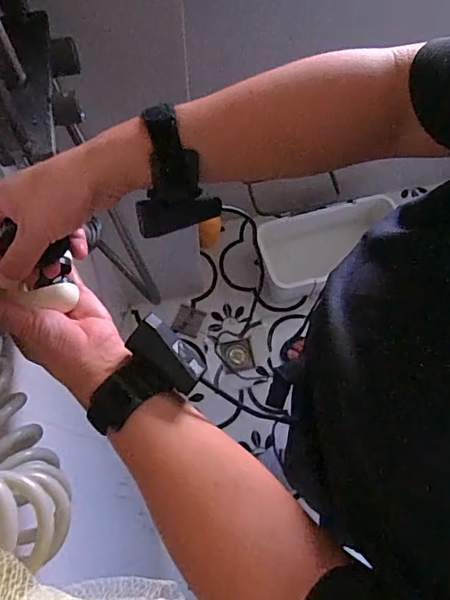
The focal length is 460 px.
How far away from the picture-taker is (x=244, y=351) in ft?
5.057

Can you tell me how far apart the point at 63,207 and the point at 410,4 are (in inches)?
39.78

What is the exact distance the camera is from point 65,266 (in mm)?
446

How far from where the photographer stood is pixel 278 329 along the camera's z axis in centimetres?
155.8

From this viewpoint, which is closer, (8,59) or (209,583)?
(209,583)

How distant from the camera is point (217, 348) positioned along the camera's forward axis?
1543 millimetres

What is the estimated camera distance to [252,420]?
57.56 inches

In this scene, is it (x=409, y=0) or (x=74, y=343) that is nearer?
(x=74, y=343)

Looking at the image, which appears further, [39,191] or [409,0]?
[409,0]

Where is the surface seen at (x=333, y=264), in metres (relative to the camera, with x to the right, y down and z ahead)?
(0.384, -0.132, 1.651)

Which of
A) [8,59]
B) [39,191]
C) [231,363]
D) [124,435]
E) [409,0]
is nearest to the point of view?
[39,191]

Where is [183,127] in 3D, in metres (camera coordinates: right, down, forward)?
(-0.033, -0.135, 0.348)

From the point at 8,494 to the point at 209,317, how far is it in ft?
4.550

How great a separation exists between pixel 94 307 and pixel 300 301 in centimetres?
118.1

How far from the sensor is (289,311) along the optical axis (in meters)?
1.567

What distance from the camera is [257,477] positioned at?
0.394m

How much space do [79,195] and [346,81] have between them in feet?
0.722

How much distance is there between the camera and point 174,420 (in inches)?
15.61

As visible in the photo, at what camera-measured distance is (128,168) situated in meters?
0.340

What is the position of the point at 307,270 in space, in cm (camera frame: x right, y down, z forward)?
(29.2, -11.1, 165.7)

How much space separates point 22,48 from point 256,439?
123.1cm

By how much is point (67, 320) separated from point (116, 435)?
10.7 centimetres

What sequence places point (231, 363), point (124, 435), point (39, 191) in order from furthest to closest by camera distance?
1. point (231, 363)
2. point (124, 435)
3. point (39, 191)
